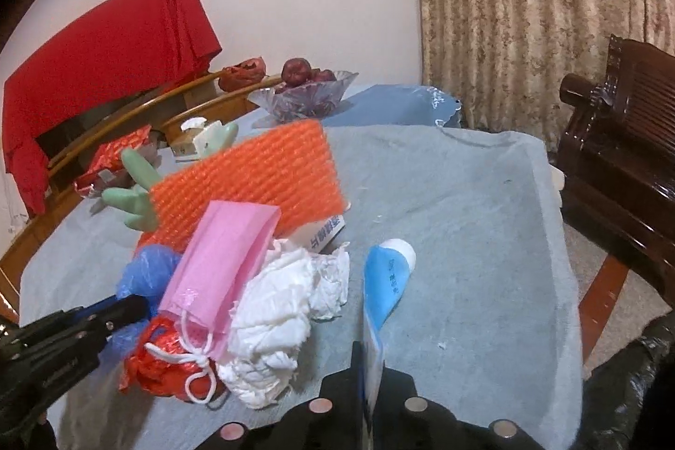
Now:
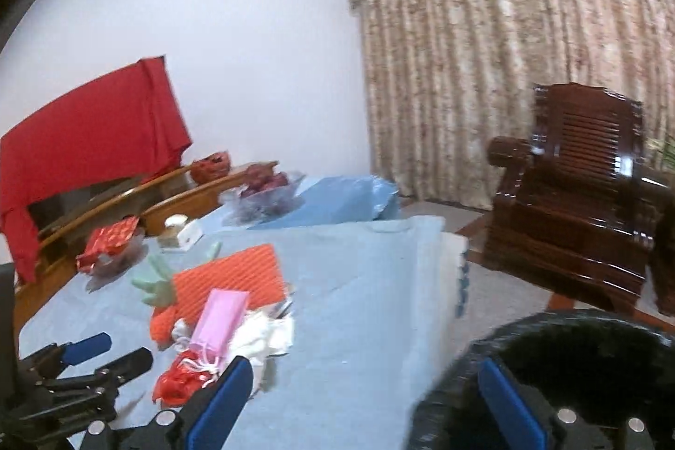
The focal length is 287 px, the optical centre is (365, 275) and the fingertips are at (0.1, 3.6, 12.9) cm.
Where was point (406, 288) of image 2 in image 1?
[529, 224]
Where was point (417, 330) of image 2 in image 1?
[566, 306]
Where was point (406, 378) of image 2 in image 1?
[558, 393]
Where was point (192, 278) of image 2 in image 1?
[181, 186]
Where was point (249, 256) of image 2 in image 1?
[279, 140]
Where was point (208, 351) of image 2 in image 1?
[191, 324]
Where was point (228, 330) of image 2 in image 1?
[234, 280]
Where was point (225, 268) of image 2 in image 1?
[235, 163]
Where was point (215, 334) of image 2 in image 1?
[208, 288]
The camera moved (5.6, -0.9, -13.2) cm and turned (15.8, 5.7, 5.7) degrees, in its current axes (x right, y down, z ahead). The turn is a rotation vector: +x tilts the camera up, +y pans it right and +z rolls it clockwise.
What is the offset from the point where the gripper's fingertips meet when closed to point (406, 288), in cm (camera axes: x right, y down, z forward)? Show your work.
In image 1: (529, 224)
Lens distortion: too large to triangulate
Depth ≈ 34.0 cm
Right of the camera = (x - centre x) · depth / focal length = (406 - 365) · 34.0 / 287 = 4.9 cm
Down from the camera = (y - centre y) · depth / focal length = (288 - 275) · 34.0 / 287 = 1.5 cm
From the fingertips = (right, down, depth) - fingertips = (4.9, 1.5, 34.0) - (0.1, 3.6, 12.9) = (4.8, -2.1, 21.1) cm
Would the fingertips close on that exact spot? no
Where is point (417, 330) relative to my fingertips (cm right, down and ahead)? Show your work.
In image 1: (566, 306)
Lens distortion: too large to triangulate
Depth ≈ 27.4 cm
Right of the camera = (x - centre x) · depth / focal length = (417 - 365) · 27.4 / 287 = 5.0 cm
Down from the camera = (y - centre y) · depth / focal length = (330 - 275) · 27.4 / 287 = 5.3 cm
From the fingertips = (right, down, depth) - fingertips = (5.0, 5.3, 27.4) - (0.1, 3.6, 12.9) = (4.9, 1.7, 14.5) cm
Would the fingertips close on that exact spot? no
